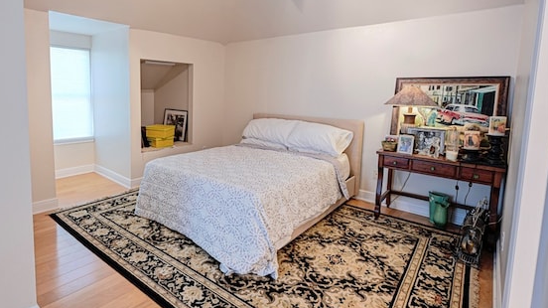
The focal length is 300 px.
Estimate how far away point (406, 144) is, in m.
3.04
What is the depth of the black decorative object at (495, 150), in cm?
254.5
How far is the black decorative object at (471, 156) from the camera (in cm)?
265.8
